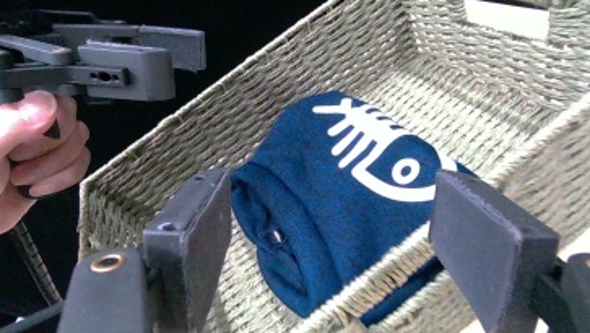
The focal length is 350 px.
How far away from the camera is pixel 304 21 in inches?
13.91

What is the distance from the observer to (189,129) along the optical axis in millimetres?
354

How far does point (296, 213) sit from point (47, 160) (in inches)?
6.92

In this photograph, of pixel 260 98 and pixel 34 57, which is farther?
pixel 260 98

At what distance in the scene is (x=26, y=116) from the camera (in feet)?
0.596

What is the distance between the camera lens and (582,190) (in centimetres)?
20.0

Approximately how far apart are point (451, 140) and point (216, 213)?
294 mm

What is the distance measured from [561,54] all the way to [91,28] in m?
0.323

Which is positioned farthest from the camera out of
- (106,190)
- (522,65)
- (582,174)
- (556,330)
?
(106,190)

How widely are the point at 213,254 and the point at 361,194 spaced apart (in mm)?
198

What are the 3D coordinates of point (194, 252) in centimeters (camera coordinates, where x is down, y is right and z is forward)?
(1.7, -2.0, 7.1)

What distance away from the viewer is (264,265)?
0.288 metres

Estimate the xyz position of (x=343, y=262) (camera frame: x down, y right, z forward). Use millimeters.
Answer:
(66, 34, 243)

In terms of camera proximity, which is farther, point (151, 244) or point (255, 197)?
point (255, 197)

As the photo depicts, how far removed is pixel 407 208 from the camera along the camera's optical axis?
248 mm

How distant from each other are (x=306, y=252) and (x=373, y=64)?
25.1cm

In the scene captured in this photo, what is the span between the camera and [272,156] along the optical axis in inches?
12.86

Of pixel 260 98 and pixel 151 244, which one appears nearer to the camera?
pixel 151 244

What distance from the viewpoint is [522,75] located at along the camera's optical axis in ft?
0.999

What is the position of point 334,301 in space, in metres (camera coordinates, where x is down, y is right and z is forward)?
(0.059, 0.017, 0.154)

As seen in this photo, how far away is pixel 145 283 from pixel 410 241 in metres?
0.123

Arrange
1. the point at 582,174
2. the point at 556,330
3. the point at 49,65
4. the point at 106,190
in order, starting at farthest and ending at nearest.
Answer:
the point at 106,190 → the point at 582,174 → the point at 49,65 → the point at 556,330

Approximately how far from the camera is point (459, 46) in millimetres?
355
